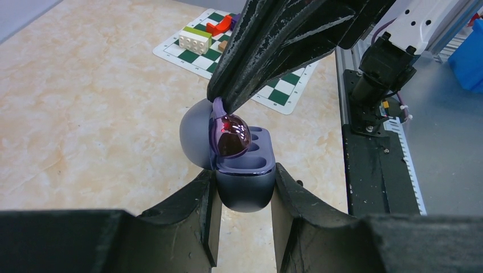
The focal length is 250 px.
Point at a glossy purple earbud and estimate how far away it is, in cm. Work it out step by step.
Position in the image: (230, 136)
Opposite edges: (209, 127), (248, 127)
Size in the image = 248 - 209 = 39 px
True size ≈ 1.6 cm
Depth = focal length * true size / size in the image = 250 * 1.6 / 39 = 10.3 cm
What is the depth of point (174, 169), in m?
0.385
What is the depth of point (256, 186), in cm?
10.2
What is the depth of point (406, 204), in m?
0.402
